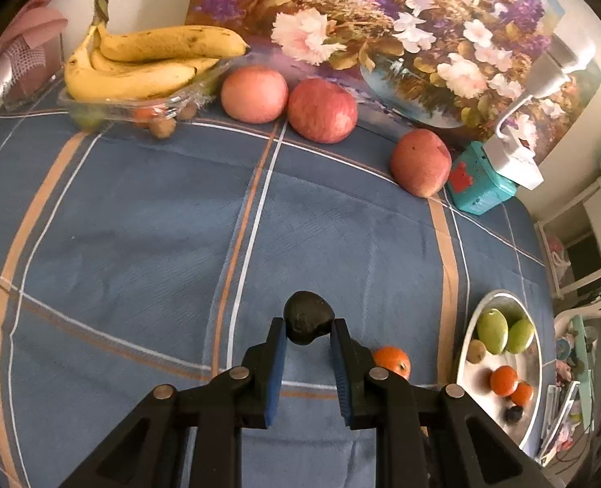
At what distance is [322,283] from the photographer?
7.55 inches

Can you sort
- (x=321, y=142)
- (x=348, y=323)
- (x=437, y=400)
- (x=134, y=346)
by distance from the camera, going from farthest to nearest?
(x=321, y=142)
(x=348, y=323)
(x=134, y=346)
(x=437, y=400)

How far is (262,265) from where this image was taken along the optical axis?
184 mm

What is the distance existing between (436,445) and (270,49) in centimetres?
34.3

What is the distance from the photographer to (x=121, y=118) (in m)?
0.165

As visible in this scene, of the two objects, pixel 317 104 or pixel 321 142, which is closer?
pixel 317 104

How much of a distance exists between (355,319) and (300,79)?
26.9cm

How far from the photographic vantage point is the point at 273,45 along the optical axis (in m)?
0.222

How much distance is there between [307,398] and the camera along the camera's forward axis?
0.152 metres

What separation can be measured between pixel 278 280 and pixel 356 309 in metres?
0.066

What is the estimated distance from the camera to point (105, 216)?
0.522 feet

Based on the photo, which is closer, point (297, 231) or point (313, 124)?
point (297, 231)

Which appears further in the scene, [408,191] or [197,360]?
[408,191]

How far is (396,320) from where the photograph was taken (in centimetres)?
19.6

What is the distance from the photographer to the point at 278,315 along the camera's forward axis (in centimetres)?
17.2

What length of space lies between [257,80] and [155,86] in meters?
0.097

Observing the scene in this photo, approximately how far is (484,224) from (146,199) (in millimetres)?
426

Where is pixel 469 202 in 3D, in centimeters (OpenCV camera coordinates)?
(22.7, -5.9, 28.3)

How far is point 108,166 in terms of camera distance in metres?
0.176

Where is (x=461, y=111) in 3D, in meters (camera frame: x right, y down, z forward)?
(0.214, -0.182, 0.254)

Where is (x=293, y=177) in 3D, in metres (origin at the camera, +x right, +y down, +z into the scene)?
(-0.006, -0.061, 0.225)

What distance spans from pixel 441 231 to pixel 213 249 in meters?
0.240

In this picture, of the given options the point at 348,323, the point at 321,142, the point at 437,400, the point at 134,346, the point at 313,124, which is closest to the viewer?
the point at 437,400
